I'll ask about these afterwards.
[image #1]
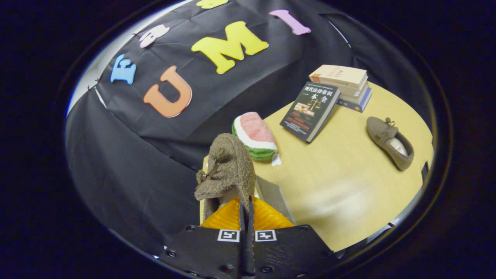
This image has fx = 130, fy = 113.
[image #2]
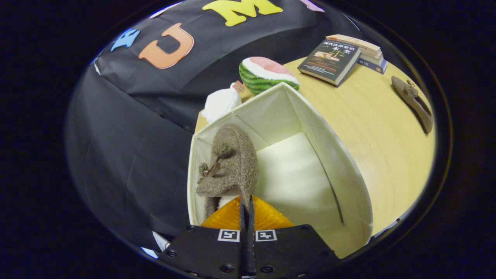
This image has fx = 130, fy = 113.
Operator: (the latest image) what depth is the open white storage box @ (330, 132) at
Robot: about 10.6 centimeters
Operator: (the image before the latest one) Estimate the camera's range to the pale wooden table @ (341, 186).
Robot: about 26.8 centimeters
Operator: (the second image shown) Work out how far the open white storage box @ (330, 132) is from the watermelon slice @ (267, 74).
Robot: about 27.5 centimeters
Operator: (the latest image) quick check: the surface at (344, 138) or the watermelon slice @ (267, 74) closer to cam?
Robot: the surface at (344, 138)
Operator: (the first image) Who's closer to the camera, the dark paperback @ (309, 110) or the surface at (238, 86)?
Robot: the dark paperback @ (309, 110)
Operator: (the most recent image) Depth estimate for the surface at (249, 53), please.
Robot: about 48.4 centimeters
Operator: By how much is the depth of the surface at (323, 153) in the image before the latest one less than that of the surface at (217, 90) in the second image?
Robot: 27.7 centimeters
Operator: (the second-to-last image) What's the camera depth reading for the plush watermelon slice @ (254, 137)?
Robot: about 45.6 centimeters
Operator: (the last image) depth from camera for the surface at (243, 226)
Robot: about 7.4 centimeters
